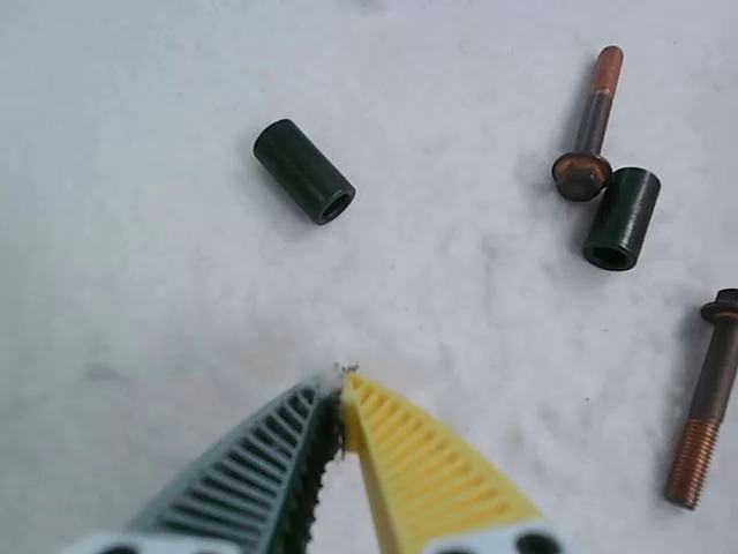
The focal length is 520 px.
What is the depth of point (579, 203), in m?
0.201
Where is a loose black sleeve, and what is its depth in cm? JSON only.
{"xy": [305, 173], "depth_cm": 17.5}
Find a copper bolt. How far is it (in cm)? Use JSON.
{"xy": [593, 126], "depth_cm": 19.9}
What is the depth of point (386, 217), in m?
0.190
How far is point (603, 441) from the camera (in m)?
0.171
